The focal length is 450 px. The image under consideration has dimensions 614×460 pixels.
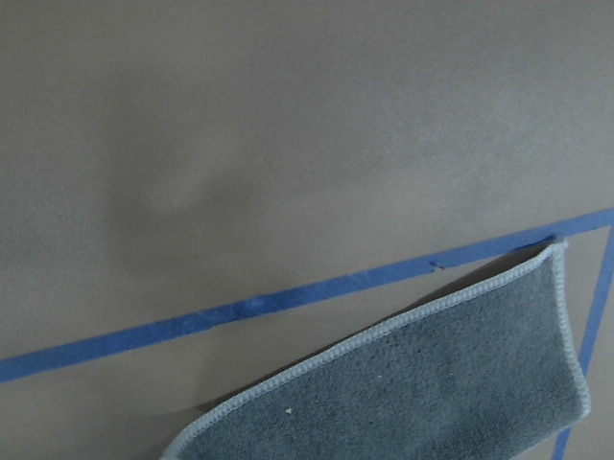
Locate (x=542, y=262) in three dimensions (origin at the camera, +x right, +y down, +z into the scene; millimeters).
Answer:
(112, 14, 212)

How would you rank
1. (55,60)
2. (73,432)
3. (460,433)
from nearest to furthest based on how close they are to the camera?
(55,60), (73,432), (460,433)

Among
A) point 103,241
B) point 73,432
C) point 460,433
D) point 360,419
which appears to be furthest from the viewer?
point 460,433

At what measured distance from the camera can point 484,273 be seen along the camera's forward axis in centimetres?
20.9

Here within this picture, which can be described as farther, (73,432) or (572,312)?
(572,312)

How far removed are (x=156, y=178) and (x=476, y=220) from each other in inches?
5.19

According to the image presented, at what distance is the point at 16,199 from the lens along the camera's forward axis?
0.138 meters

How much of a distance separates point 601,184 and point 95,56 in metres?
0.213

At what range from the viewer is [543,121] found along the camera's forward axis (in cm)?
18.1

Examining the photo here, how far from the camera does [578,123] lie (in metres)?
0.186

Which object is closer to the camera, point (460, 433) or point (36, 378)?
point (36, 378)

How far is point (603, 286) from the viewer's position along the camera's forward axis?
23.8 cm

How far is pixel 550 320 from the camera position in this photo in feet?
0.758

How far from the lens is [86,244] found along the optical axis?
150mm

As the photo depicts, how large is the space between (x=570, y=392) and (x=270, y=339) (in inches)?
7.35

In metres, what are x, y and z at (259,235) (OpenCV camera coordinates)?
(-0.018, 0.001, 0.167)

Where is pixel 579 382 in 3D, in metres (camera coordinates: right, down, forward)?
(0.159, 0.088, 0.258)

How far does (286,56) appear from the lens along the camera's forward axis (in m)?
0.142

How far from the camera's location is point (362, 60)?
15.0 centimetres

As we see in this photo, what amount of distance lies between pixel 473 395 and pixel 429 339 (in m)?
0.051

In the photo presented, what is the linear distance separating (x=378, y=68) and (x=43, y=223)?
0.122m

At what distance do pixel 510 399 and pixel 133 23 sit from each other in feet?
0.815

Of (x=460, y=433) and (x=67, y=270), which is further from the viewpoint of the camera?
(x=460, y=433)
